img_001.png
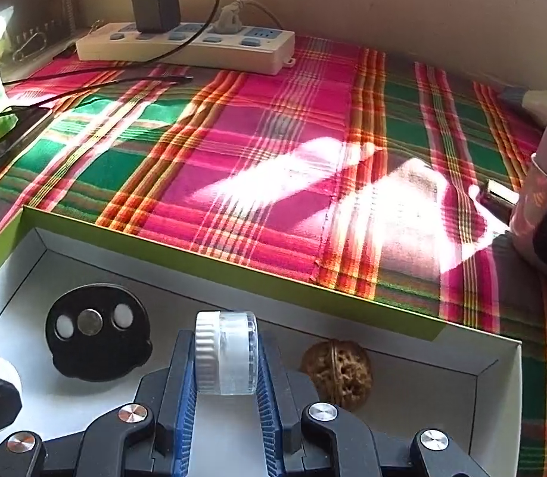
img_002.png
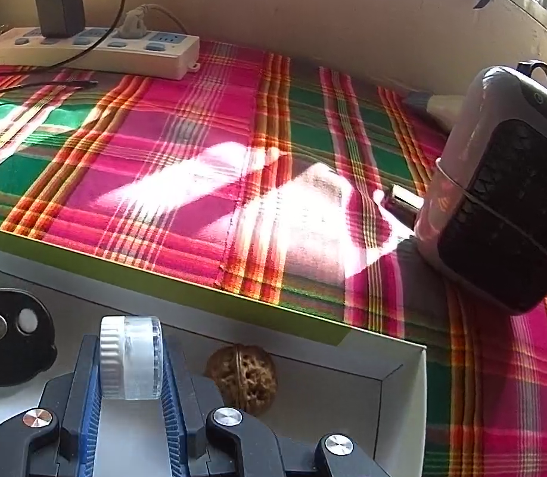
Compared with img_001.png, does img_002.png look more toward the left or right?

right

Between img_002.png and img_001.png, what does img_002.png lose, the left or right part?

left

